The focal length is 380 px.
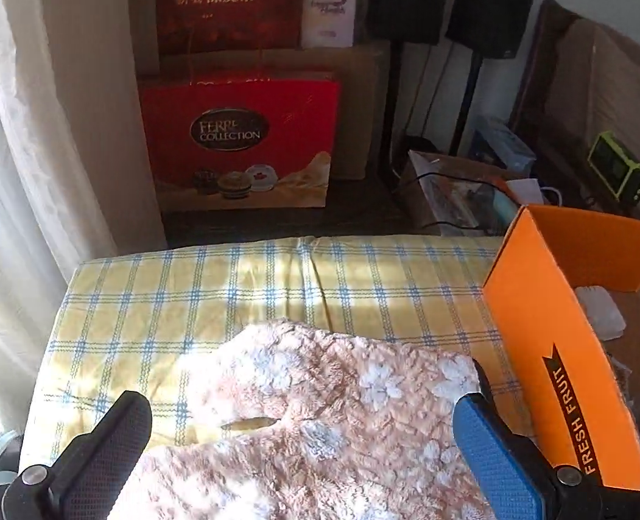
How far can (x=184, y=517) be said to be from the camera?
138 mm

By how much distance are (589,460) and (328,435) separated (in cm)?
15.6

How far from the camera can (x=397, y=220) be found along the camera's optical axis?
66.2 cm

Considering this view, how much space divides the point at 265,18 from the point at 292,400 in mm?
540

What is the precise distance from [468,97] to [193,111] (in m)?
0.71

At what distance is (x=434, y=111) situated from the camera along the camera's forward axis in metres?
0.96

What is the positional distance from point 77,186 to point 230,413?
9.26 inches

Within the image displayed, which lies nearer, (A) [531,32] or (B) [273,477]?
(B) [273,477]

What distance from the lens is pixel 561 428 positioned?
0.602 feet

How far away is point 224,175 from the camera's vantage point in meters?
0.58

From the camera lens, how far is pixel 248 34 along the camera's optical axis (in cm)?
49.9

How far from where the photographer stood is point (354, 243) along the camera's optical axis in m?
0.33

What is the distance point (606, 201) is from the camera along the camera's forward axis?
548 mm

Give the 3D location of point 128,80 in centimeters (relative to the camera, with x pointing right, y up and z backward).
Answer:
(-21.3, 21.0, -35.4)

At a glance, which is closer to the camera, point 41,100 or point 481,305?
point 41,100

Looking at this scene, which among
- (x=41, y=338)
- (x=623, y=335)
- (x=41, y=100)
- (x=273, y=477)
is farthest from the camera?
(x=41, y=338)

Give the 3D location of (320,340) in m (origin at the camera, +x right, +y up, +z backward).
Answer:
(0.000, -0.048, -0.221)

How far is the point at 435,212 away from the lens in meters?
0.60

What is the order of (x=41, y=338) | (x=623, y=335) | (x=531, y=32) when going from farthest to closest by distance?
(x=531, y=32) → (x=41, y=338) → (x=623, y=335)

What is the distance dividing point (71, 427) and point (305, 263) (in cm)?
21.8

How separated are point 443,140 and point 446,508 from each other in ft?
3.38

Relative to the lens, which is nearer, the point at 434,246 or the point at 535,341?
the point at 535,341

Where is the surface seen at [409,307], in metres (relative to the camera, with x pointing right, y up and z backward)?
(0.070, -0.037, -0.287)
